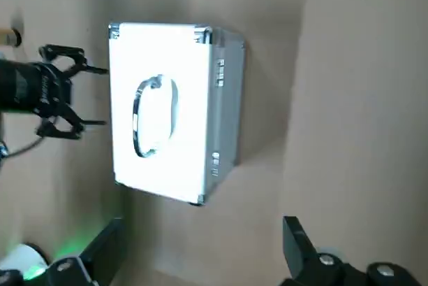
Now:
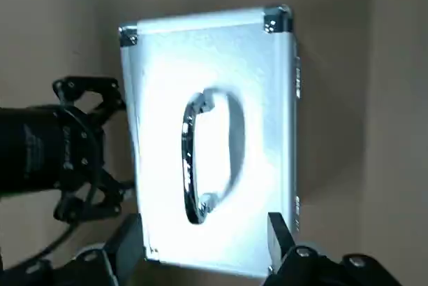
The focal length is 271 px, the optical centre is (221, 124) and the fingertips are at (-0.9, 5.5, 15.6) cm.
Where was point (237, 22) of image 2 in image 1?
[179, 33]
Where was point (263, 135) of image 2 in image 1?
[191, 109]
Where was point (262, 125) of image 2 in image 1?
[191, 102]
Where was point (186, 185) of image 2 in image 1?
[134, 131]
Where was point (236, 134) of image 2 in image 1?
[174, 105]
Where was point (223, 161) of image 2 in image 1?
[165, 122]
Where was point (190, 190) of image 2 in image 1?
[135, 135]
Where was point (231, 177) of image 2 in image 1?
[170, 133]
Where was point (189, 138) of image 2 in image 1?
[138, 103]
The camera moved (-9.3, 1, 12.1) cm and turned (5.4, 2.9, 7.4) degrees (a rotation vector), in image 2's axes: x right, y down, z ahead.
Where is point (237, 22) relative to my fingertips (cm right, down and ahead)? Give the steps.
Same point in image 1: (179, 33)
Lens distortion: small
Corrected for the turn = (179, 33) rotated by (-5.4, -2.9, -7.4) degrees = (157, 67)
Shift in x = 157 - 237 = -80 px
Pixels from centre = 157 - 221 = -64 px
Depth = (focal length × move right - pixels from centre × move ahead) / shift = (271 × (-9.3) - (-64) × 12.1) / (-80) = (-2520.3 - (-774.4)) / (-80) = -1745.9 / (-80) = 21.8 cm
Right of the camera = (x - centre x) × depth / focal length = (237 - 221) × 21.8 / 271 = 1.3 cm
Down from the camera = (y - centre y) × depth / focal length = (22 - 124) × 21.8 / 271 = -8.2 cm
Offset = (right, down, depth) - fingertips = (1.3, -8.2, 21.8) - (-0.9, 5.5, 15.6) = (2.2, -13.7, 6.2) cm
Between the fingers? no
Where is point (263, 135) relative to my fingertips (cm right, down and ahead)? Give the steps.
Same point in image 1: (191, 109)
Lens distortion: small
Corrected for the turn = (191, 109) rotated by (-5.4, -2.9, -7.4) degrees = (177, 139)
Shift in x = 177 - 263 = -86 px
Pixels from centre = 177 - 221 = -44 px
Depth = (focal length × move right - pixels from centre × move ahead) / shift = (271 × (-9.3) - (-44) × 12.1) / (-86) = (-2520.3 - (-532.4)) / (-86) = -1987.9 / (-86) = 23.1 cm
Right of the camera = (x - centre x) × depth / focal length = (263 - 221) × 23.1 / 271 = 3.6 cm
Down from the camera = (y - centre y) × depth / focal length = (135 - 124) × 23.1 / 271 = 0.9 cm
Offset = (right, down, depth) - fingertips = (3.6, 0.9, 23.1) - (-0.9, 5.5, 15.6) = (4.5, -4.6, 7.5) cm
Between the fingers? no
